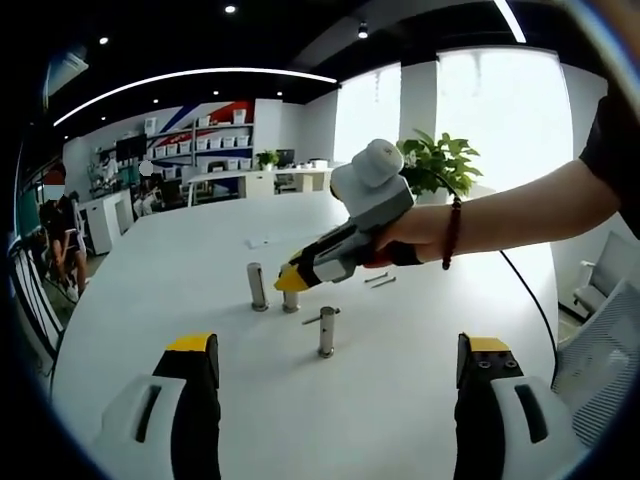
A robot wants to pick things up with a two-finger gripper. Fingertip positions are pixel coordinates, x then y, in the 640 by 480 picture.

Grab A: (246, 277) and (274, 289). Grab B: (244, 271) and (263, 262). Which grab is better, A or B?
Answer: A

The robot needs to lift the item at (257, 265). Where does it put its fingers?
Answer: [[242, 287], [271, 283]]

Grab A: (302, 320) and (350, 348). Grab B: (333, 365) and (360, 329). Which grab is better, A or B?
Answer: A

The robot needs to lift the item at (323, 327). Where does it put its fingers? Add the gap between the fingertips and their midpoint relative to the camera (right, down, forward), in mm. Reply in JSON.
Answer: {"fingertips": [[296, 332], [356, 333]], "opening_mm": 60, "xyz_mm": [-6, 90, 198]}

